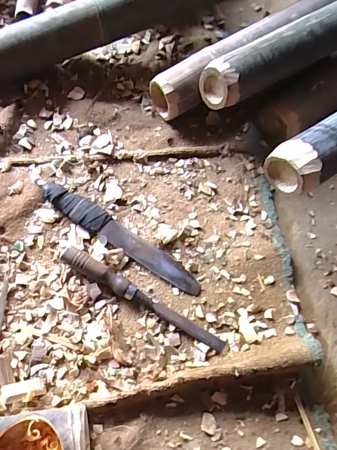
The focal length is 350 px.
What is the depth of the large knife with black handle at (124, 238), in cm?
49.5
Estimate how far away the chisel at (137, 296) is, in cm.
46.3
